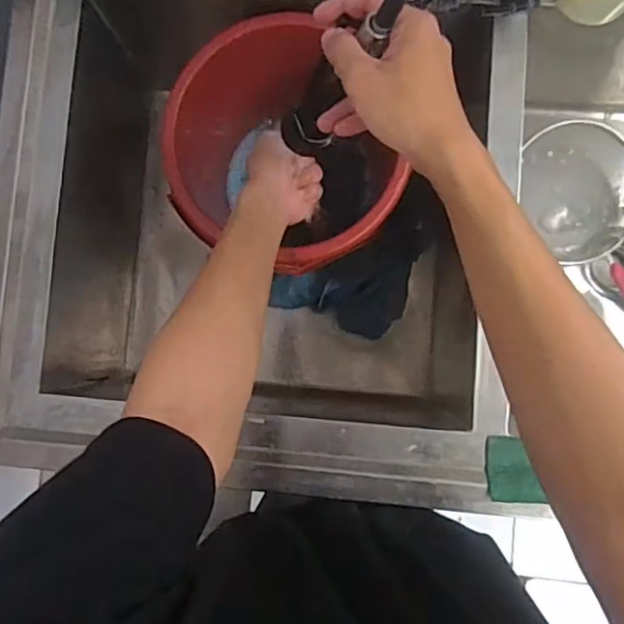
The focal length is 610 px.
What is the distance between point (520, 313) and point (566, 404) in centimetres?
5.6

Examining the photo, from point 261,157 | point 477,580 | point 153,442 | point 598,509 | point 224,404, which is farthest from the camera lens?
point 261,157

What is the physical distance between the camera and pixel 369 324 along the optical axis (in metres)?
0.99

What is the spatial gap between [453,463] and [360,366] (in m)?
0.33

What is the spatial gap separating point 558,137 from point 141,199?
26.75 inches

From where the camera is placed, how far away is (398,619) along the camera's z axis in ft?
1.32

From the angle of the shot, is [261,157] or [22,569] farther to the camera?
[261,157]

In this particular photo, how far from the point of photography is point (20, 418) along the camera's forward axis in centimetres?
70.5

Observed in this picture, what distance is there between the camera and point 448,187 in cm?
38.0

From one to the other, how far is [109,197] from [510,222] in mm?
665

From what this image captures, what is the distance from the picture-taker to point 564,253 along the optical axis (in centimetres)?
99.1

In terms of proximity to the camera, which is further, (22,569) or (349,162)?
(349,162)

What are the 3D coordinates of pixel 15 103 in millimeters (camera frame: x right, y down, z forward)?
(-356, -251, 709)

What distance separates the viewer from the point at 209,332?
460 mm

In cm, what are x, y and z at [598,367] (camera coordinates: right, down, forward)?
(15.7, 3.0, 34.2)

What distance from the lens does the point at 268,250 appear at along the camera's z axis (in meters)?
0.55

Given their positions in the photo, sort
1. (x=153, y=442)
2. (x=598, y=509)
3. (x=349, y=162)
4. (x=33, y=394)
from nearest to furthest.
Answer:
(x=598, y=509), (x=153, y=442), (x=33, y=394), (x=349, y=162)

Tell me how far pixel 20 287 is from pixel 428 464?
1.680 feet

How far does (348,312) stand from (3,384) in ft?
1.69

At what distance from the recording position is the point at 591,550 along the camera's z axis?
1.125ft

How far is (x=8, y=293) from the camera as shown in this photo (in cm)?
70.1

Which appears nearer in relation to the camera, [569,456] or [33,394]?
[569,456]

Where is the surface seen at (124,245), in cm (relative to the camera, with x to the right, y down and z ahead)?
(-30.2, -10.7, 96.0)
